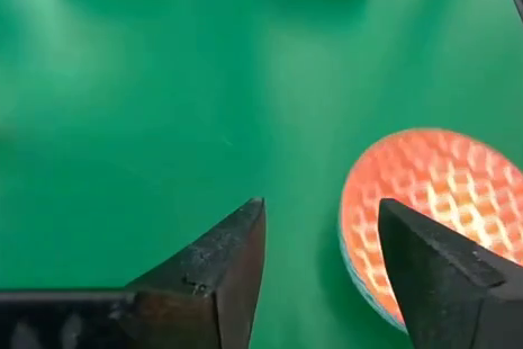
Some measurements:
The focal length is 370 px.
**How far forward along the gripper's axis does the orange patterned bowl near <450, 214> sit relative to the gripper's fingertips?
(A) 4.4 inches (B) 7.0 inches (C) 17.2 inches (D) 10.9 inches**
(A)

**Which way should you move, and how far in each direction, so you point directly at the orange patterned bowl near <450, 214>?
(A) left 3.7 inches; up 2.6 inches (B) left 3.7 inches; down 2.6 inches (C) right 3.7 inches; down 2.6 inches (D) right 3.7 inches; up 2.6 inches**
(C)

